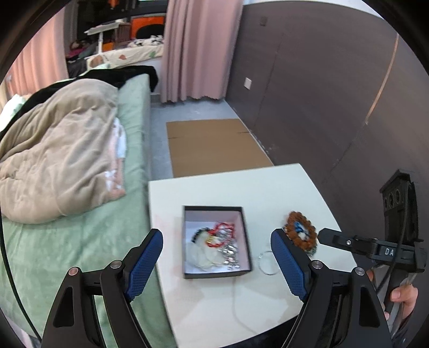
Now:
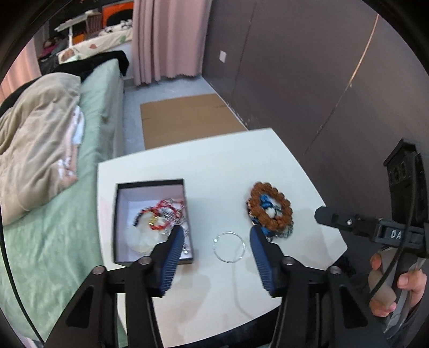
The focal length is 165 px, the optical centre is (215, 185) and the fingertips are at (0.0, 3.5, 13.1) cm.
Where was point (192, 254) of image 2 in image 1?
[242, 268]
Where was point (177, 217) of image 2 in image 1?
[230, 237]
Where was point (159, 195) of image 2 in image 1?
[216, 218]
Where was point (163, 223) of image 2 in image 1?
[219, 241]
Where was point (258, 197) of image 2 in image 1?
[293, 223]
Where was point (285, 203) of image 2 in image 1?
[311, 228]
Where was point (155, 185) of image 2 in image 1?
[217, 210]
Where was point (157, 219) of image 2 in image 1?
[213, 238]
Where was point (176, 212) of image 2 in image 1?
[228, 233]
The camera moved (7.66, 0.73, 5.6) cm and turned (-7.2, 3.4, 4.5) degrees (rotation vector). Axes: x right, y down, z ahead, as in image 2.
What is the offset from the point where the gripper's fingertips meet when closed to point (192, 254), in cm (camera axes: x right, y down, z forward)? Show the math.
Same point in image 1: (242, 268)
Lens distortion: too large to triangulate
Estimated depth ≈ 18.1 cm
Right of the camera ≈ -2.7 cm
Down from the camera ≈ 8.1 cm
From the fingertips = (right, down, depth) − fingertips = (-2.7, 8.1, 18.1) − (0.0, 3.5, 13.1) = (-2.7, 4.6, 5.0) cm
Between the fingers? no
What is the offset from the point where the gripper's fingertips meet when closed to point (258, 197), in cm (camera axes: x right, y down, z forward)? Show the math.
Same point in image 1: (293, 223)
Lens distortion: too large to triangulate
Estimated depth ≈ 26.9 cm
Right of the camera ≈ 7.2 cm
Down from the camera ≈ 2.0 cm
From the fingertips = (right, down, depth) − fingertips = (7.2, 2.0, 26.9) − (0.0, 3.5, 13.1) = (7.2, -1.5, 13.8) cm
Between the fingers? no
